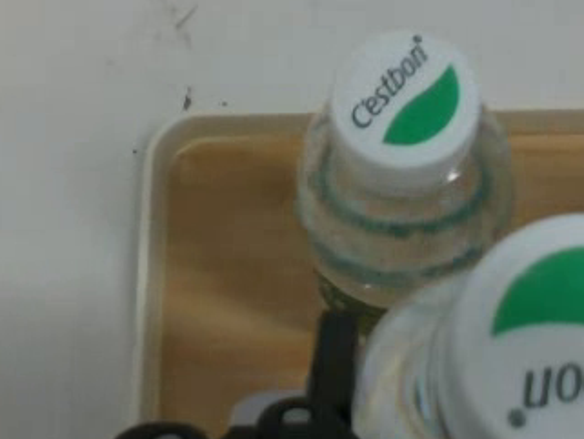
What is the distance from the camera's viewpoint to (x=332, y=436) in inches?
5.41

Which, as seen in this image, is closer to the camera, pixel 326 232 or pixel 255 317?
pixel 326 232

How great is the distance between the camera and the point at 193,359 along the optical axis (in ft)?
1.335

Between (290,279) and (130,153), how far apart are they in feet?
0.270

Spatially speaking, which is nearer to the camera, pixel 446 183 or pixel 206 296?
pixel 446 183

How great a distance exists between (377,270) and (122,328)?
168mm

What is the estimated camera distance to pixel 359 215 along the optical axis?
25.5cm

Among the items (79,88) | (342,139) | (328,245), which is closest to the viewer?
(342,139)

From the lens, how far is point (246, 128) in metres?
0.421

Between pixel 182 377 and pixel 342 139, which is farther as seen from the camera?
pixel 182 377

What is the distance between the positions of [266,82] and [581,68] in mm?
124

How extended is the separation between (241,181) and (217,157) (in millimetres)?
13

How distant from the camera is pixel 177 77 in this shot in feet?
1.445

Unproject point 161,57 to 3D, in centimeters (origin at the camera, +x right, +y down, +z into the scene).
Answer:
(-5.3, -6.5, 44.3)

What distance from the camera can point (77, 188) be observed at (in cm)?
43.1

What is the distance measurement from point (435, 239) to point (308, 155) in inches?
1.63

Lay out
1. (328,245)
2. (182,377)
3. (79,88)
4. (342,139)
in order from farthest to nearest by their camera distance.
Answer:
(79,88) → (182,377) → (328,245) → (342,139)

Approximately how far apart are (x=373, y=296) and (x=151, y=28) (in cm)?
20.1

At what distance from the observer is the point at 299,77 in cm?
43.8

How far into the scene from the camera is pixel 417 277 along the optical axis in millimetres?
273

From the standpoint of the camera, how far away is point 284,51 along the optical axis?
1.446 feet

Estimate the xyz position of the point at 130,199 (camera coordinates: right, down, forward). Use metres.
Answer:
(-0.063, -0.008, 0.428)

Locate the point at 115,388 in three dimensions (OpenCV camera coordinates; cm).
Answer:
(-6.5, 6.3, 40.9)
